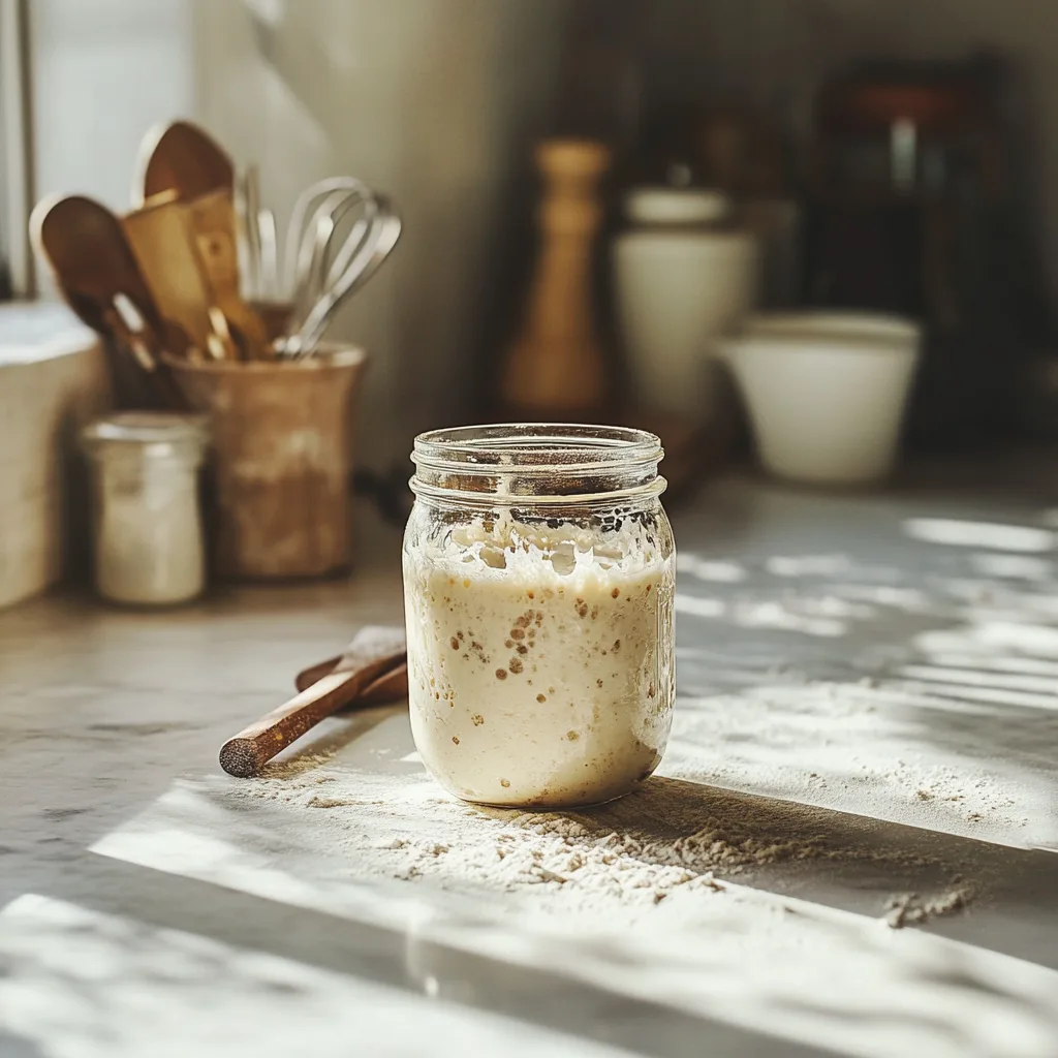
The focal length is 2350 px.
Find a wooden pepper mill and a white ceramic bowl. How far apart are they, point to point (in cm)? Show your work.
Wooden pepper mill: at (562, 294), depth ≈ 148.0 cm
White ceramic bowl: at (827, 392), depth ≈ 139.9 cm
Offset across the image ≈ 17.0 cm
Depth offset = 148.0 − 139.9 = 8.1 cm
Distance = √(offset across the image² + depth offset²) = √(17.0² + 8.1²) = 18.8 cm
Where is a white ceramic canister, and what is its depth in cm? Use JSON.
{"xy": [679, 293], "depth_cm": 150.1}
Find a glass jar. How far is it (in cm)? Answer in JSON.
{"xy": [540, 613], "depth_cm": 88.1}
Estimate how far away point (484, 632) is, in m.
0.885
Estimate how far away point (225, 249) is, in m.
1.147
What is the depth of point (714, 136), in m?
1.615
